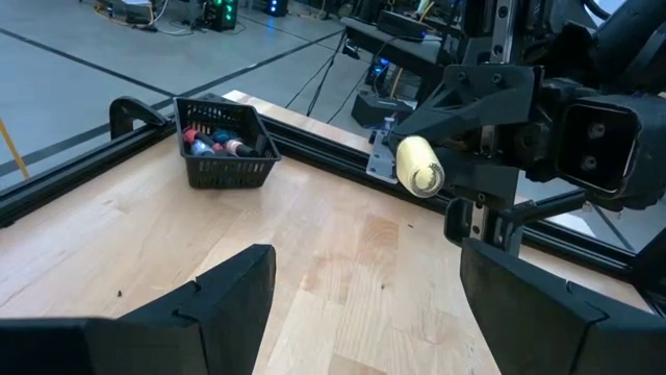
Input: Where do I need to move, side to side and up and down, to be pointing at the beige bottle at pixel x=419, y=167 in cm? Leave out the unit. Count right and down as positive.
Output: [2.9, -1.2]
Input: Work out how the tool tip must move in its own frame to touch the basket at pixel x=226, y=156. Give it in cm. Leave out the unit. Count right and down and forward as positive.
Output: [-14.6, 4.6, 30.7]
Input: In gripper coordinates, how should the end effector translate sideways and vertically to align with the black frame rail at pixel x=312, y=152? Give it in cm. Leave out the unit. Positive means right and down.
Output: [-4.7, 6.7]
